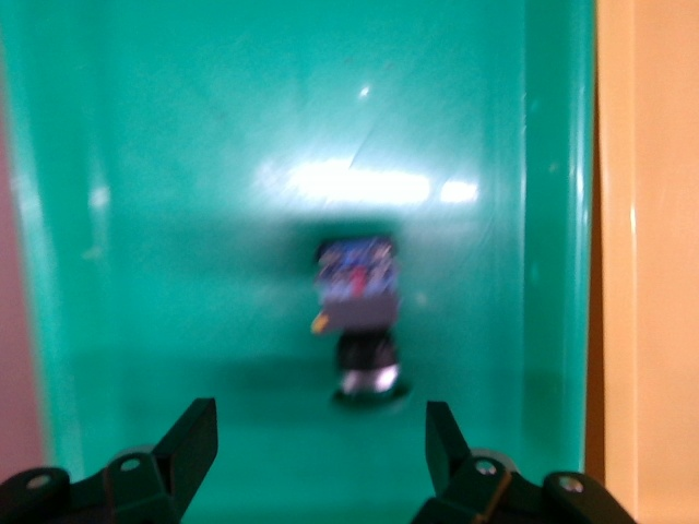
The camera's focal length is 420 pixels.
How far away does the point at column 452, row 107 sit from the point where this was shot?
around 201 millimetres

Camera-to-point at column 407, row 382 range?
around 216 millimetres

From where this photo was taken, how far away is the point at column 557, row 202?
around 192 millimetres

